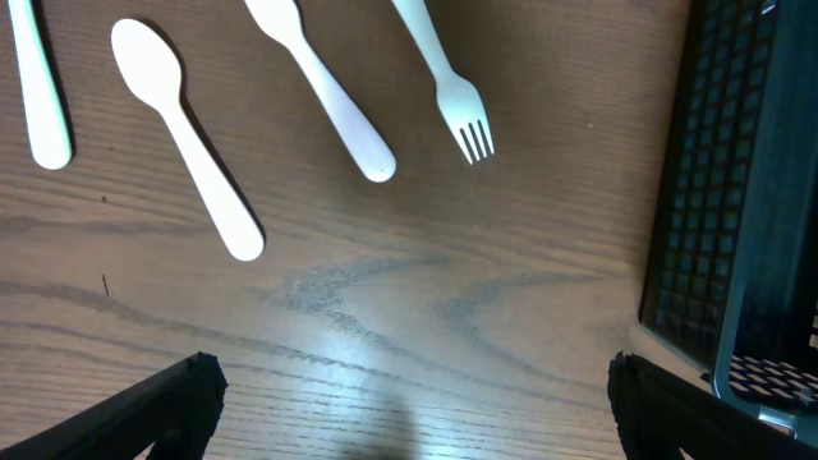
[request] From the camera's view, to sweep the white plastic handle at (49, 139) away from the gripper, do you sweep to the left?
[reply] Yes.
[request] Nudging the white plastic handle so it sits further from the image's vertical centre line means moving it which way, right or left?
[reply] Left.
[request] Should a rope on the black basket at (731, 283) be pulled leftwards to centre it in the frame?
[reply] Yes.
